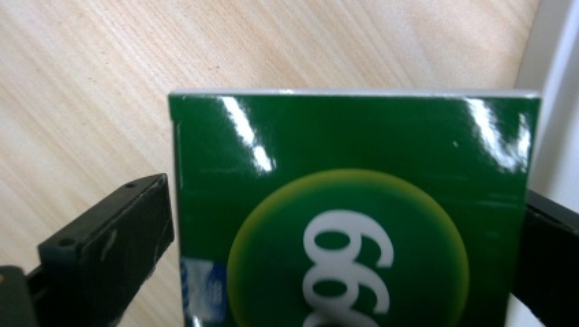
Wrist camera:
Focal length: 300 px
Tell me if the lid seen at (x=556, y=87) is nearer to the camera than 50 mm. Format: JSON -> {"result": false}
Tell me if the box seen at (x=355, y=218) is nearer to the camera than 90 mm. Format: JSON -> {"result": true}
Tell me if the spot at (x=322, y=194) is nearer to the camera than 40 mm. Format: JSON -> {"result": false}
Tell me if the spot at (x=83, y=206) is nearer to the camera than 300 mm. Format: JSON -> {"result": true}
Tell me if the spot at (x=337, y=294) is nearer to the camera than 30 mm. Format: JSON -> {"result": false}
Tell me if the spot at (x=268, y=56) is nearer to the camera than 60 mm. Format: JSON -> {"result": false}
